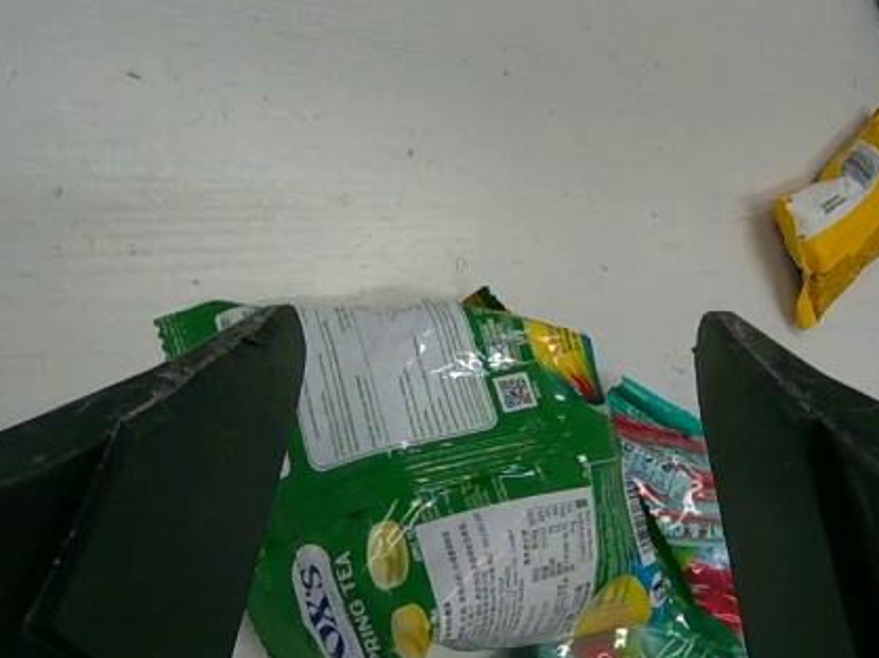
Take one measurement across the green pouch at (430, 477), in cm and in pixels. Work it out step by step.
True size ≈ 10.0 cm
Endpoints: (406, 305), (454, 649)
Size in pixels = √((454 − 406)² + (649 − 305)²) = 347 px
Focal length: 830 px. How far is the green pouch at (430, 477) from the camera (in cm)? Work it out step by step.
Distance = focal length × true size ÷ size in pixels = 830 × 10.0 ÷ 347 = 23.9 cm
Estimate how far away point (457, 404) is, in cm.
25.0
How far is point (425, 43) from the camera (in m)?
0.314
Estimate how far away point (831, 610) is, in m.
0.083
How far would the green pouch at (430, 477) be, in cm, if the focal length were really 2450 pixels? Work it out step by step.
Distance = focal length × true size ÷ size in pixels = 2450 × 10.0 ÷ 347 = 70.6 cm
